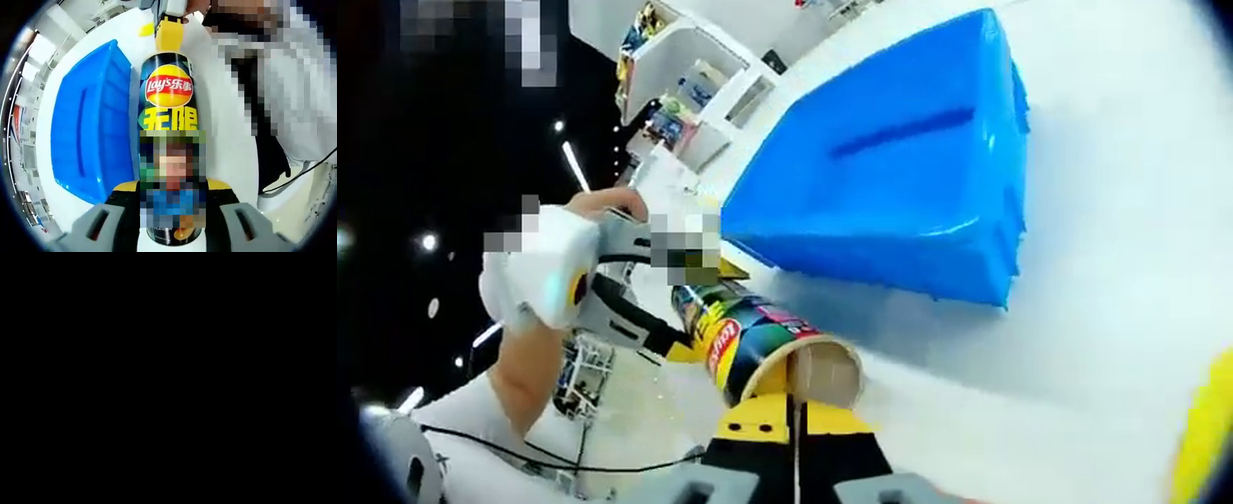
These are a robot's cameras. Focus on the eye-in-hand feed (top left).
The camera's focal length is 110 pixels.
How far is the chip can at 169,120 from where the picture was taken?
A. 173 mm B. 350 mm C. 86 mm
C
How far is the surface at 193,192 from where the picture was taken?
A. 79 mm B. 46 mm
A
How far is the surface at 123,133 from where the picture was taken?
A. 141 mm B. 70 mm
A
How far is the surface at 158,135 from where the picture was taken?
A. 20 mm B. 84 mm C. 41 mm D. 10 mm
B
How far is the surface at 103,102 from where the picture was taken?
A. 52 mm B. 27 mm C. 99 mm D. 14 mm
C
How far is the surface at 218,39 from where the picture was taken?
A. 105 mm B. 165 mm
B
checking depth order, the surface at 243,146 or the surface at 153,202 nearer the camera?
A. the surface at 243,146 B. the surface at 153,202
B
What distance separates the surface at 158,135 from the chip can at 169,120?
14 mm
